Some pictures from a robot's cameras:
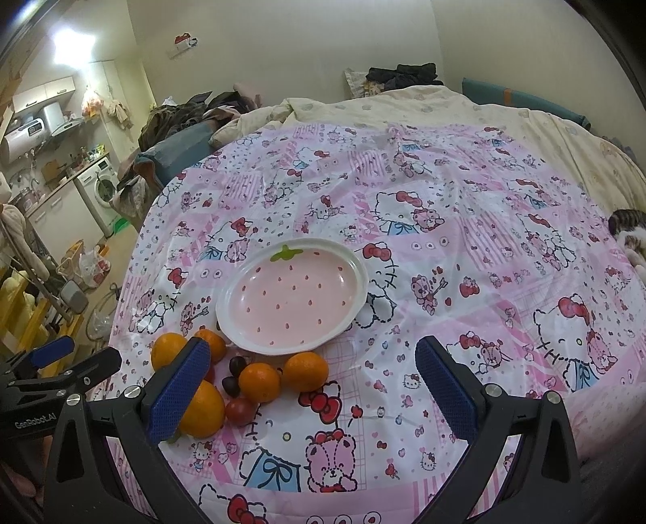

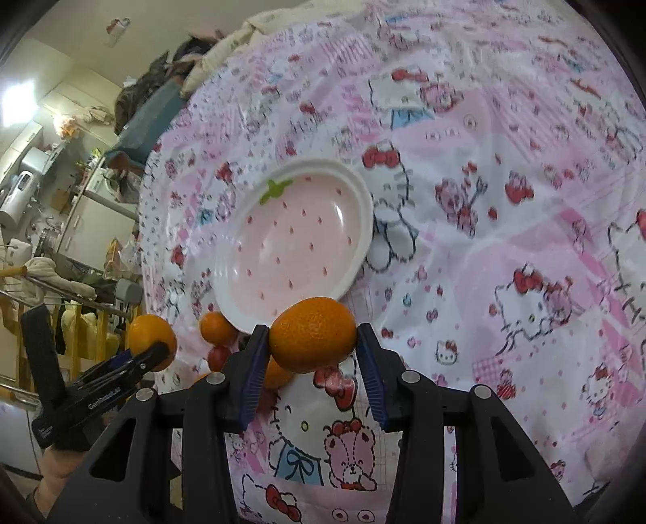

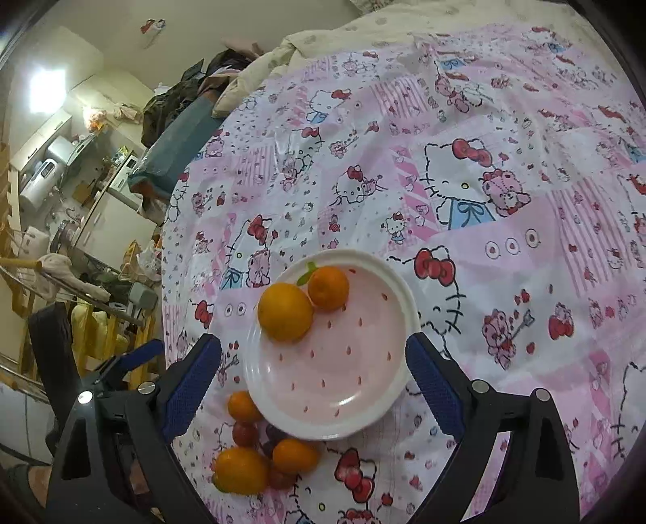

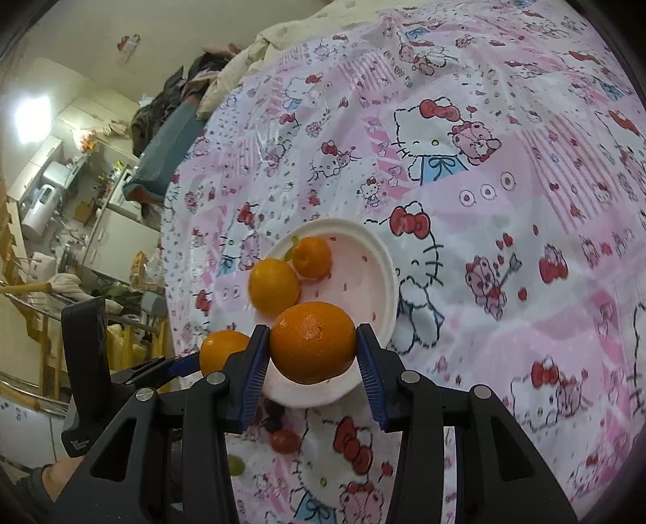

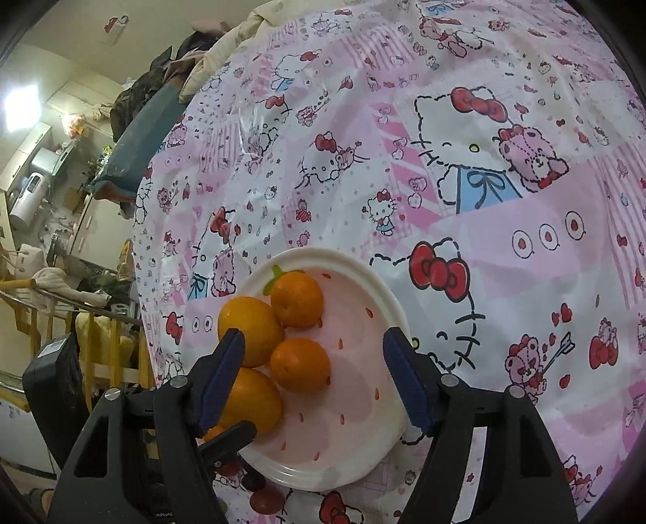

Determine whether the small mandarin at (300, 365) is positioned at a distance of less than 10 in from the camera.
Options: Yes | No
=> Yes
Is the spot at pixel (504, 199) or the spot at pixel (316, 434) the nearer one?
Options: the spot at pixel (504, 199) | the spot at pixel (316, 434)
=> the spot at pixel (504, 199)
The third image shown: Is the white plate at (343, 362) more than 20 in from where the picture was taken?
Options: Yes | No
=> No
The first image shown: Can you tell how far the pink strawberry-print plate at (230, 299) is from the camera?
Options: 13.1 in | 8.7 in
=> 13.1 in
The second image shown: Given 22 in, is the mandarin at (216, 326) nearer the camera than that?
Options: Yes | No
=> Yes
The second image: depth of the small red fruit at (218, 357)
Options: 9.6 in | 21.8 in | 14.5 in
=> 9.6 in
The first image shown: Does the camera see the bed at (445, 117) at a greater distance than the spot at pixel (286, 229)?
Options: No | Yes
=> Yes
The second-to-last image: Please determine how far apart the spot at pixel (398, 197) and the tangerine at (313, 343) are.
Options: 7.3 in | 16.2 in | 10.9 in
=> 7.3 in
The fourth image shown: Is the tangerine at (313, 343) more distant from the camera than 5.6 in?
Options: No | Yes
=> No
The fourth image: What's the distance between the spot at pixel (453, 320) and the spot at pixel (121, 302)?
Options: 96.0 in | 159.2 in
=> 96.0 in
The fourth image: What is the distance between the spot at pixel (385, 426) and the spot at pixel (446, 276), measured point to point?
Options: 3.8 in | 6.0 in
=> 6.0 in
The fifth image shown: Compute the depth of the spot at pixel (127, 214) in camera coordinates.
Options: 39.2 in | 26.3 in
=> 26.3 in
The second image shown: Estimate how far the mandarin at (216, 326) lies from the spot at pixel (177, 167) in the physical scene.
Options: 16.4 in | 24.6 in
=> 16.4 in
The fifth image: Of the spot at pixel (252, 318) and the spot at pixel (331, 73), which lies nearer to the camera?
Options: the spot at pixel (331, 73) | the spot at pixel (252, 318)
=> the spot at pixel (252, 318)
